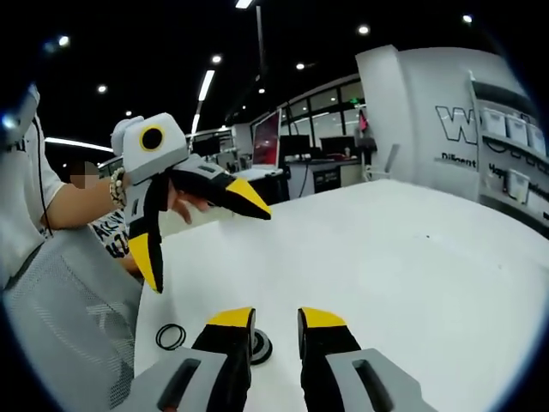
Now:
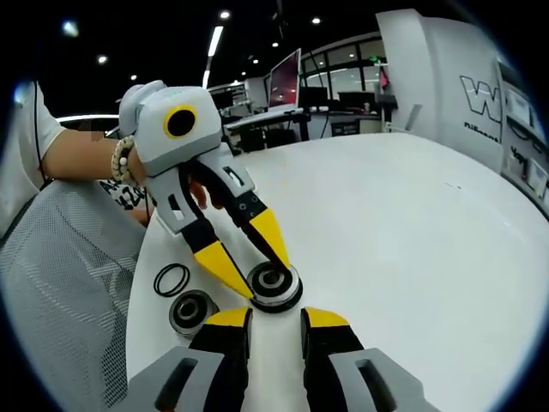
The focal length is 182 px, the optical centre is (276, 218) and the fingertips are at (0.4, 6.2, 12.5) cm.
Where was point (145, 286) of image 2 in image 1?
[148, 339]
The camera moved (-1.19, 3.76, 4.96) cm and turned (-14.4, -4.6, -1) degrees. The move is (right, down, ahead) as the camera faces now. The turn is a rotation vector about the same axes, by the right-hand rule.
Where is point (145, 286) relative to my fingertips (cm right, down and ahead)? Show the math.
In image 1: (148, 339)
Lens distortion: too large to triangulate
Estimated depth ≈ 15.7 cm
Right of the camera ≈ -15.0 cm
Down from the camera ≈ 7.7 cm
Offset = (right, down, depth) - fingertips = (-15.0, 7.7, 15.7) - (0.4, 6.2, 12.5) = (-15.4, 1.5, 3.2) cm
Between the fingers? no
